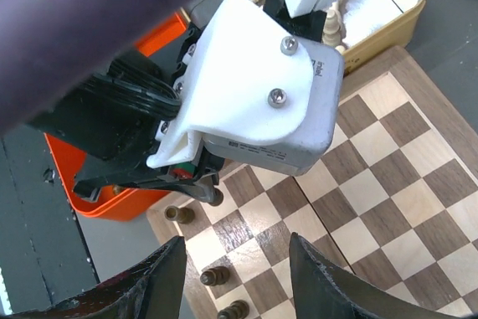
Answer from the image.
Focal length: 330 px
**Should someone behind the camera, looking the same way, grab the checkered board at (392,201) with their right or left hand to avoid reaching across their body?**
right

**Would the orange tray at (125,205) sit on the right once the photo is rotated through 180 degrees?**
yes

